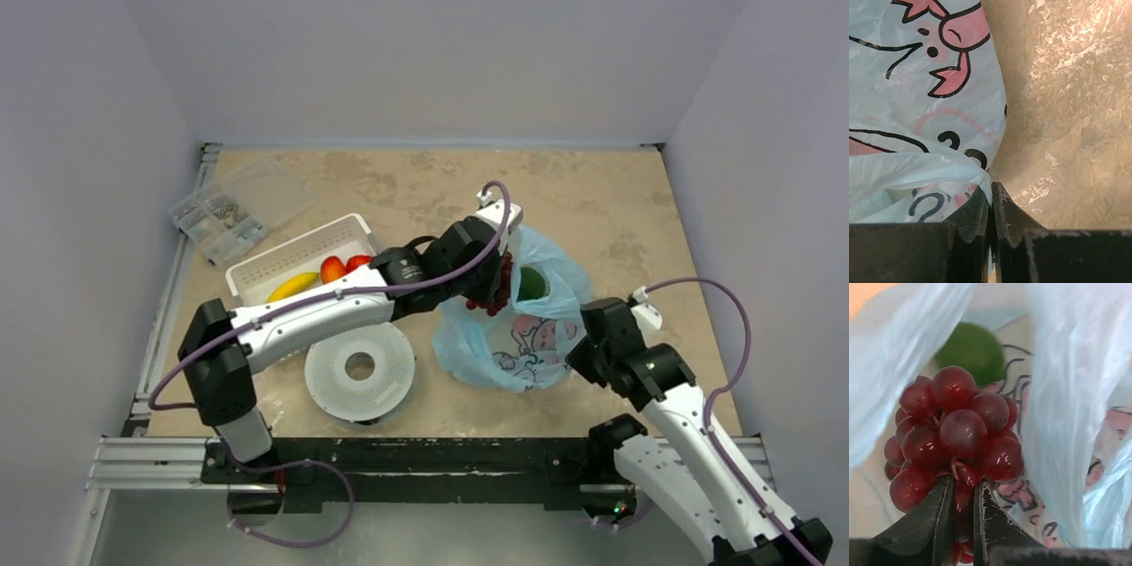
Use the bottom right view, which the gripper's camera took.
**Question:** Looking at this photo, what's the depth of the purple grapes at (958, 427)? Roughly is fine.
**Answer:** roughly 13 cm

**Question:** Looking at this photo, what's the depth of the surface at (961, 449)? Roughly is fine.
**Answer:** roughly 13 cm

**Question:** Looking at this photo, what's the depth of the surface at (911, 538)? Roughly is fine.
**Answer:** roughly 7 cm

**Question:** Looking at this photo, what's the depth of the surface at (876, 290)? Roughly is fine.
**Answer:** roughly 34 cm

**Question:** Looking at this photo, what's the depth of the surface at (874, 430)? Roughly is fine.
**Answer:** roughly 18 cm

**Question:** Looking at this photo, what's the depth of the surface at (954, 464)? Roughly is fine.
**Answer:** roughly 13 cm

